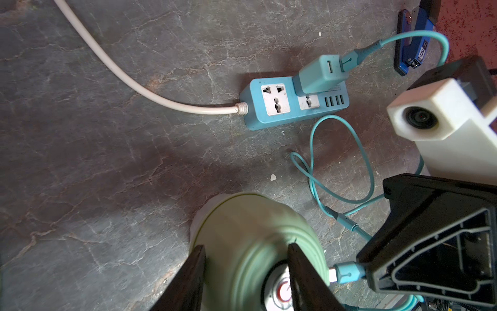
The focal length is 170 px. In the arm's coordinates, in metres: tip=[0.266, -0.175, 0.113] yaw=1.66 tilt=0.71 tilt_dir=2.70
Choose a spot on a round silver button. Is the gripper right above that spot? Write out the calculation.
Round silver button: pixel (279, 291)
Spot straight below the gripper: (246, 253)
Gap right in the image ≈ 0.015 m
Gap up in the image ≈ -0.016 m
Image right, in the arm's axes = (cos(yaw), sin(yaw)) = (cos(1.66), sin(1.66)) = (-0.089, 0.996)
Image up, in the arm's axes = (-sin(yaw), cos(yaw)) = (-0.996, -0.089)
Move = gap right · image right + gap up · image up = 0.015 · (-0.089, 0.996) + (-0.016) · (-0.996, -0.089) = (0.015, 0.016) m
Target = tip + move = (0.266, -0.175) + (0.015, 0.016) = (0.281, -0.159) m
Length of the move = √(0.015² + 0.016²) = 0.022 m
Lined up (within 0.02 m)? 0.022 ≥ 0.02, so no
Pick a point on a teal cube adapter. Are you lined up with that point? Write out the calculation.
Teal cube adapter: pixel (320, 74)
Spot straight below the gripper: (246, 253)
Gap right in the image ≈ 0.097 m
Gap up in the image ≈ 0.138 m
Image right, in the arm's axes = (cos(yaw), sin(yaw)) = (cos(1.66), sin(1.66)) = (-0.089, 0.996)
Image up, in the arm's axes = (-sin(yaw), cos(yaw)) = (-0.996, -0.089)
Move = gap right · image right + gap up · image up = 0.097 · (-0.089, 0.996) + 0.138 · (-0.996, -0.089) = (-0.146, 0.084) m
Target = tip + move = (0.266, -0.175) + (-0.146, 0.084) = (0.120, -0.091) m
Length of the move = √((-0.146)² + 0.084²) = 0.168 m
Lined up (within 0.02 m)? 0.168 ≥ 0.02, so no
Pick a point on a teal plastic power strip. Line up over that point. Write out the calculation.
Teal plastic power strip: pixel (282, 107)
Spot straight below the gripper: (246, 253)
Gap right in the image ≈ 0.079 m
Gap up in the image ≈ 0.116 m
Image right, in the arm's axes = (cos(yaw), sin(yaw)) = (cos(1.66), sin(1.66)) = (-0.089, 0.996)
Image up, in the arm's axes = (-sin(yaw), cos(yaw)) = (-0.996, -0.089)
Move = gap right · image right + gap up · image up = 0.079 · (-0.089, 0.996) + 0.116 · (-0.996, -0.089) = (-0.123, 0.068) m
Target = tip + move = (0.266, -0.175) + (-0.123, 0.068) = (0.143, -0.107) m
Length of the move = √((-0.123)² + 0.068²) = 0.141 m
Lined up to begin with (within 0.02 m)? 0.141 ≥ 0.02, so no
